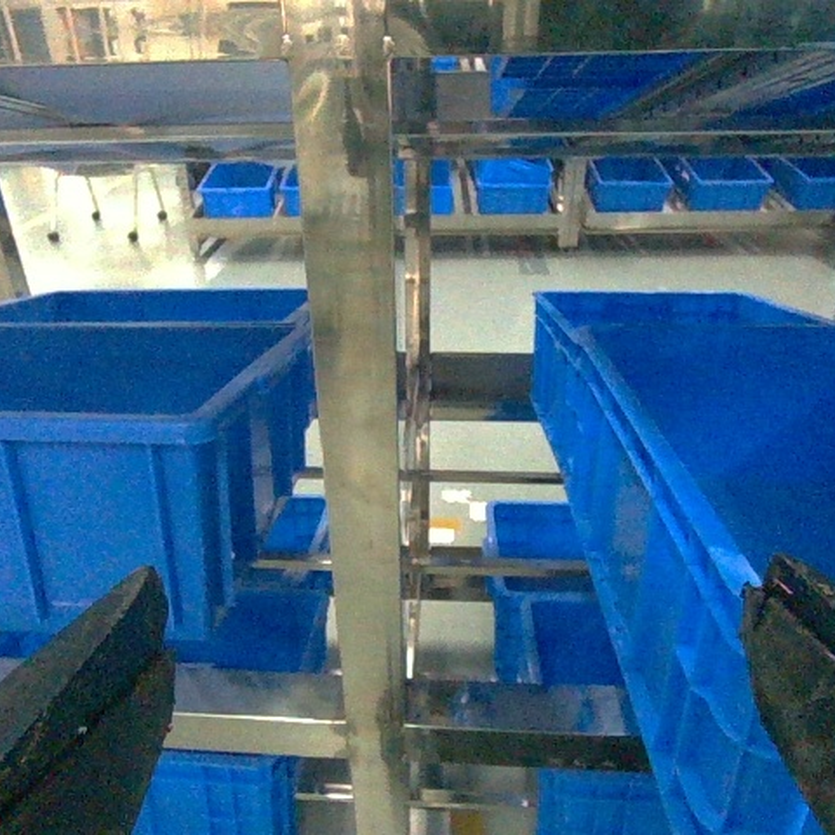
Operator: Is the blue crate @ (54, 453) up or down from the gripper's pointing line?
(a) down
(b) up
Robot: a
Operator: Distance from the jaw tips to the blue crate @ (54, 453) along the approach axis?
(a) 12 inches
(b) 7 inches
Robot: a
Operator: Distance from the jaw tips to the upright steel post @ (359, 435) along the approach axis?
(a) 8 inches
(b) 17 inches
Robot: a
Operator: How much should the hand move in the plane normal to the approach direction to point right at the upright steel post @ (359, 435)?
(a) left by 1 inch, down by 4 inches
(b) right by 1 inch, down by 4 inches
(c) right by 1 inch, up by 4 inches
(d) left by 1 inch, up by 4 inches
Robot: a
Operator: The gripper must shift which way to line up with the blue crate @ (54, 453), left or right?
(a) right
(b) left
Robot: b
